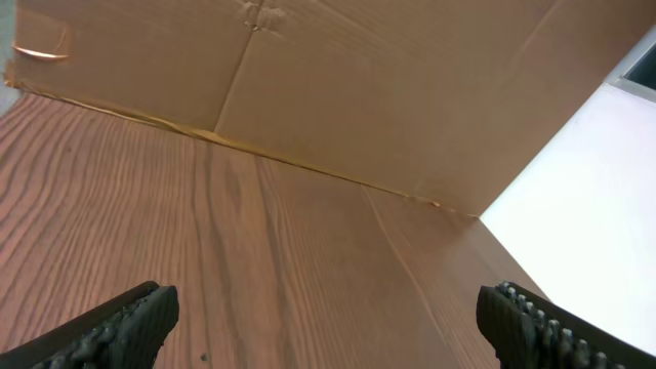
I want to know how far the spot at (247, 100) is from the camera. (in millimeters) Depth: 450 millimeters.
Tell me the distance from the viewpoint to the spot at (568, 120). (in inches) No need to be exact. About 26 inches.
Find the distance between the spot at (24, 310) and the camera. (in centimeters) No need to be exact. The spot at (24, 310) sits about 21 centimeters away.
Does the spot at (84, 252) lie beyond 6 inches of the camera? Yes.
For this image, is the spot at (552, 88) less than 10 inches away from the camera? No.
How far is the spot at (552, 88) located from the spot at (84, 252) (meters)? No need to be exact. approx 0.71 meters
